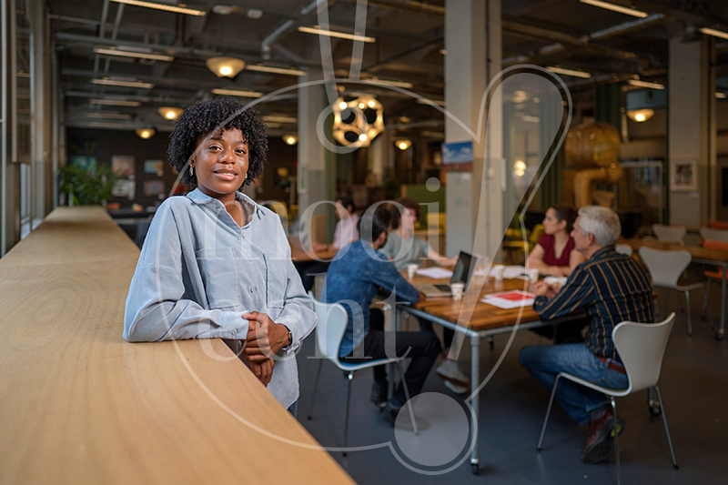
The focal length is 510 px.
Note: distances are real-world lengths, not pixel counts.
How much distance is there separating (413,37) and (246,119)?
799 centimetres

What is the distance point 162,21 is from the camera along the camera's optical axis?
8.70 meters

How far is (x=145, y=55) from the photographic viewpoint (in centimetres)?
910

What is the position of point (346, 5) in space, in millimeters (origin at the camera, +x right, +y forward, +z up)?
(-279, 8023, 3731)

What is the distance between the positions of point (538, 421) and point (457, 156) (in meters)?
3.77

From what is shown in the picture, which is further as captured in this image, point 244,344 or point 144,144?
point 144,144

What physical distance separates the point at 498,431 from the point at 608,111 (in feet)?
35.1

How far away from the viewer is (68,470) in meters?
0.64

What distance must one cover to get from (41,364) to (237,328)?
16.6 inches

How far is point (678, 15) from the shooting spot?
6883 millimetres

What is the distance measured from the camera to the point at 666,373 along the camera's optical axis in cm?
405

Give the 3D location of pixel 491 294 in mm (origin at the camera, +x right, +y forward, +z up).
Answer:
(878, 3506, -356)

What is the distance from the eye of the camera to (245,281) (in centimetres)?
139

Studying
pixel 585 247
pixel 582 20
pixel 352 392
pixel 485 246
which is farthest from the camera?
pixel 582 20

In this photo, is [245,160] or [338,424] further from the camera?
[338,424]

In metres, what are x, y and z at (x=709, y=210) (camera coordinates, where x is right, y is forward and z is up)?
(5.96, 8.82, 0.55)

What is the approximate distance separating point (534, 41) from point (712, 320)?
6250mm

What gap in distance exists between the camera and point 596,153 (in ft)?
21.0

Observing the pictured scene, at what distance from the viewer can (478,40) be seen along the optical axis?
612 cm

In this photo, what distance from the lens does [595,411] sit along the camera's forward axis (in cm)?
287

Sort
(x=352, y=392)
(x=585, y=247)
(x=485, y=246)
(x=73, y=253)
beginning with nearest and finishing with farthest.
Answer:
(x=73, y=253)
(x=585, y=247)
(x=352, y=392)
(x=485, y=246)

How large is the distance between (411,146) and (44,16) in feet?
47.7
